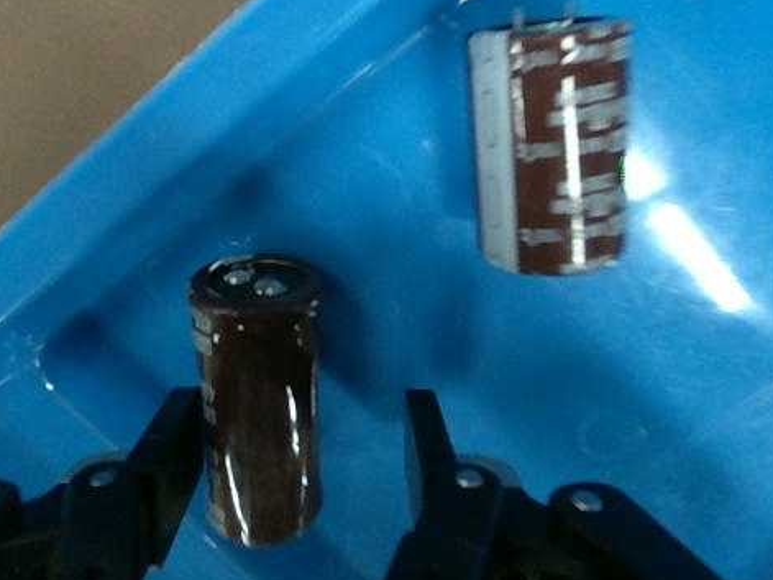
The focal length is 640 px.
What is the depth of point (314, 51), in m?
0.11
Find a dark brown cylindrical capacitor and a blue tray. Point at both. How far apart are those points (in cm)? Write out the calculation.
Dark brown cylindrical capacitor: at (255, 303), depth ≈ 12.8 cm
Blue tray: at (688, 375), depth ≈ 15.8 cm
Gap in the image plane ≈ 10.6 cm
Depth gap = 15.8 - 12.8 = 3.0 cm
Total distance = sqrt(gap in the image plane^2 + depth gap^2) = sqrt(10.6^2 + 3.0^2) = 11.0 cm
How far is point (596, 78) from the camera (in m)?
0.11
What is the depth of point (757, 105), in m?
0.14
